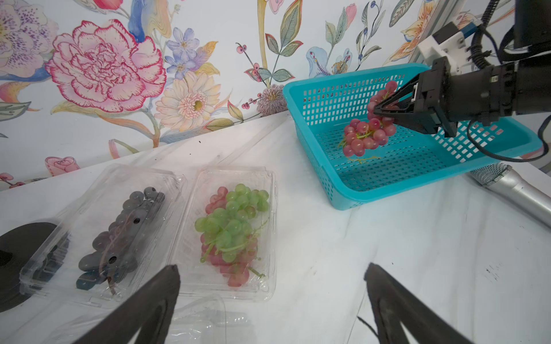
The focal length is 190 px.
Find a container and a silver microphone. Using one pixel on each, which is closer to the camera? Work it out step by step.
Container: at (244, 278), depth ≈ 25.6 cm
Silver microphone: at (496, 177), depth ≈ 33.6 cm
Comparison: 25.6 < 33.6
Closer: container
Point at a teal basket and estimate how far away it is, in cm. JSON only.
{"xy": [417, 159], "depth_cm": 40.0}
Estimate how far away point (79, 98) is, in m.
0.310
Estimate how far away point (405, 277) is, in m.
0.274
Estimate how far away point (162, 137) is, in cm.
41.8
